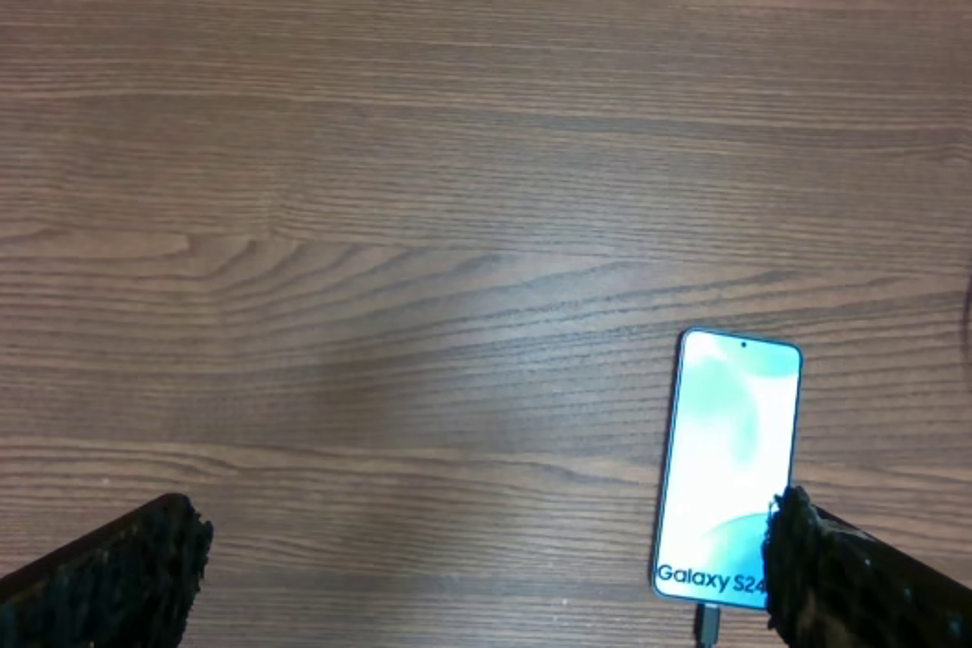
Judging from the image, the phone is about 0.156 m long.
A grasp on the phone requires a jaw opening of about 0.075 m.
Looking through the camera, the phone is about 0.360 m away.
